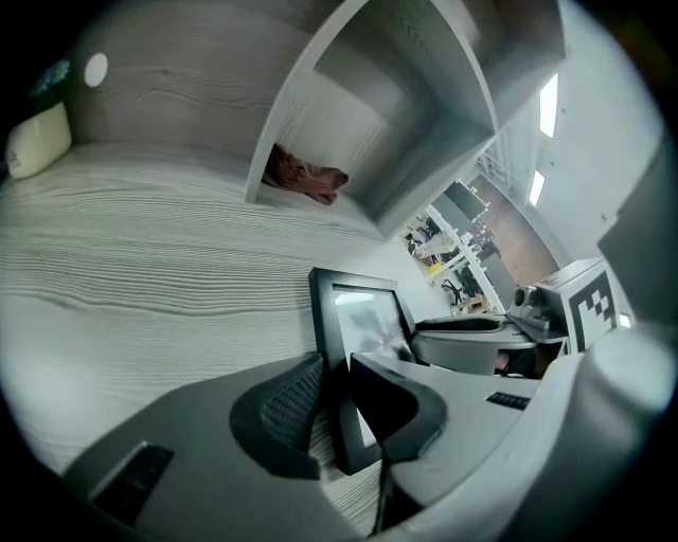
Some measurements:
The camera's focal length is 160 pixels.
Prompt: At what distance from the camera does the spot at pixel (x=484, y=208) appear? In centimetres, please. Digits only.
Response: 162.0

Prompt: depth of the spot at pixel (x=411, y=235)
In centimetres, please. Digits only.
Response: 303.5

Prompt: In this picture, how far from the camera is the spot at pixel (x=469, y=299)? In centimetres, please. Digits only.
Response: 223.9

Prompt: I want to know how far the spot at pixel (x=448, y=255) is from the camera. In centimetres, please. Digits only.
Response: 272.6

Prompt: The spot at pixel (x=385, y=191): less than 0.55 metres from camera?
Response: yes

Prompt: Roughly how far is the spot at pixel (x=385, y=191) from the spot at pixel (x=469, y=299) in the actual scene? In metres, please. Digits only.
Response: 2.905

